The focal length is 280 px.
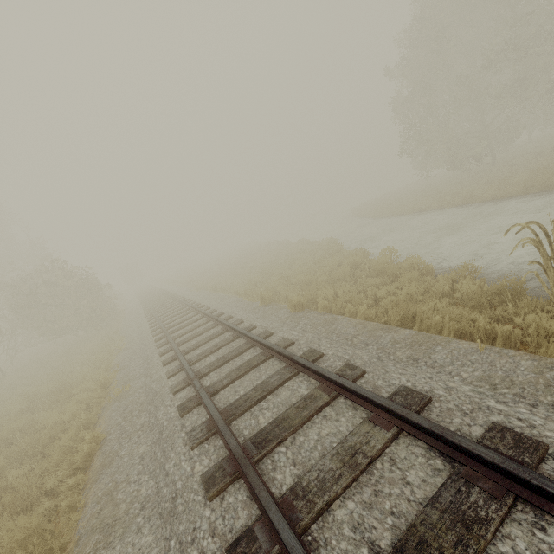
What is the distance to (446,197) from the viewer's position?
56.6 ft

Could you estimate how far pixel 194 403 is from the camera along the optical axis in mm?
4887

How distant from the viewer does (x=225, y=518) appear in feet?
9.02

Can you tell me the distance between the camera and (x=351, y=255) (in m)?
11.3

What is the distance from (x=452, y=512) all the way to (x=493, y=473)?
46 cm

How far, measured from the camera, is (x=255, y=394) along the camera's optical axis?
14.6 feet

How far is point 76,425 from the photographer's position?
260 inches

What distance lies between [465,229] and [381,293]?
737cm

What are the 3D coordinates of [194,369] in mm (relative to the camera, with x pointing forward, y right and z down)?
(6473, -1932, 2154)

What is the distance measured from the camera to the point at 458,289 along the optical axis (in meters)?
6.05

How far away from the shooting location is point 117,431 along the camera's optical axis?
5430 millimetres

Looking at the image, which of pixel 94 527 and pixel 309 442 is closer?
pixel 309 442

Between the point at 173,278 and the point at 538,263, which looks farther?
the point at 173,278

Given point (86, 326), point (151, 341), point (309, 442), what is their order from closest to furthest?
point (309, 442) → point (151, 341) → point (86, 326)

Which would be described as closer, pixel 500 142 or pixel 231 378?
pixel 231 378

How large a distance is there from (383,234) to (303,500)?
1647 centimetres

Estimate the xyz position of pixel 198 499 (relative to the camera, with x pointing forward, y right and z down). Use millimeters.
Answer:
(3059, -865, 2461)

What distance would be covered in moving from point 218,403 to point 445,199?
18.3 meters

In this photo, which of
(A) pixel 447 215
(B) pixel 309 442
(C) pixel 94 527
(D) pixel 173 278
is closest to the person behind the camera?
(B) pixel 309 442

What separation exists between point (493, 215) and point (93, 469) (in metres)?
15.6

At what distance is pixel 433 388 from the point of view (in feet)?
10.8
